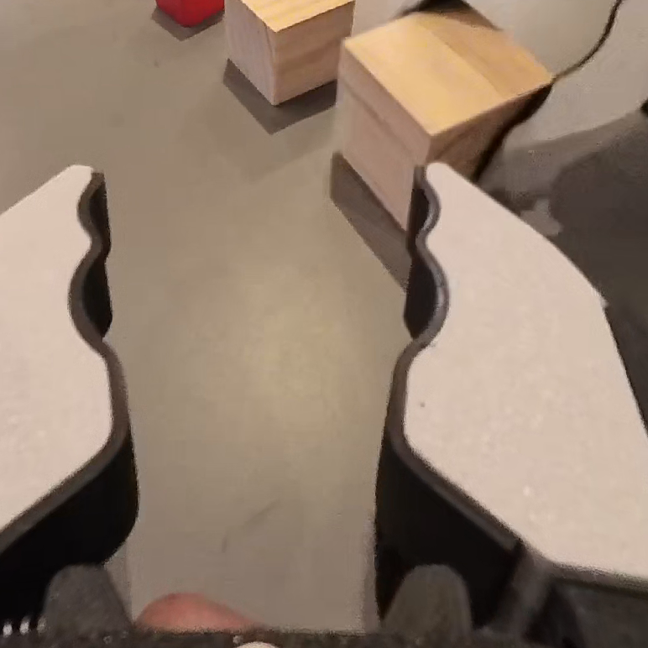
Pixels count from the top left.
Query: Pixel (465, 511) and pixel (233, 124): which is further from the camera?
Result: Pixel (233, 124)
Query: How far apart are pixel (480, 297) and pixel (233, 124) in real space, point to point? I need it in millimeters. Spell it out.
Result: One hundred ninety-nine millimetres
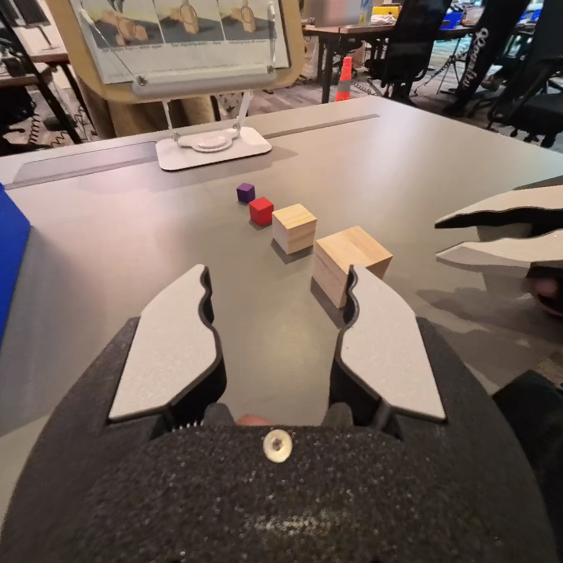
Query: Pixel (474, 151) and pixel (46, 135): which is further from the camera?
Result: Pixel (46, 135)
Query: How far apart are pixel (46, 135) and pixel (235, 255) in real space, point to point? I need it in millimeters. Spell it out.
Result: Three thousand forty-six millimetres
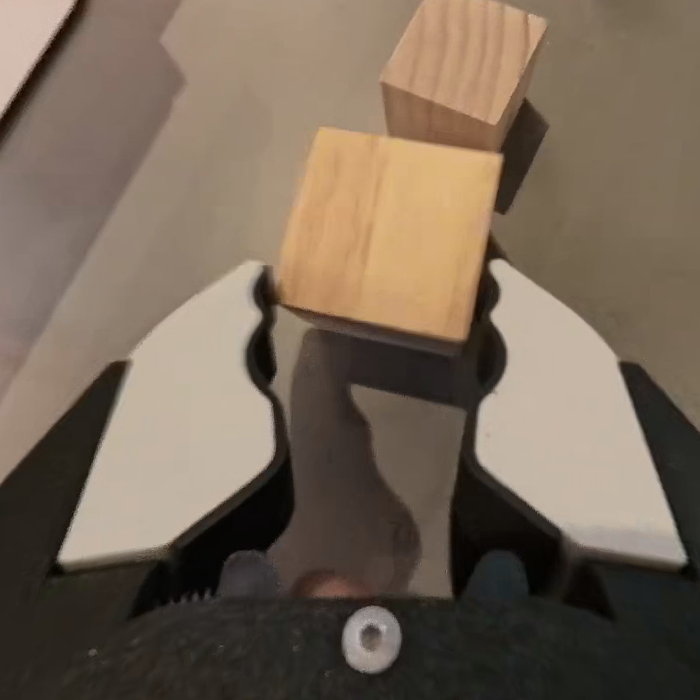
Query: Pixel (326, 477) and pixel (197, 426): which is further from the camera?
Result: Pixel (326, 477)
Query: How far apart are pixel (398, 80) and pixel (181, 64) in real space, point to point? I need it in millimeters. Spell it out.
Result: One hundred eight millimetres
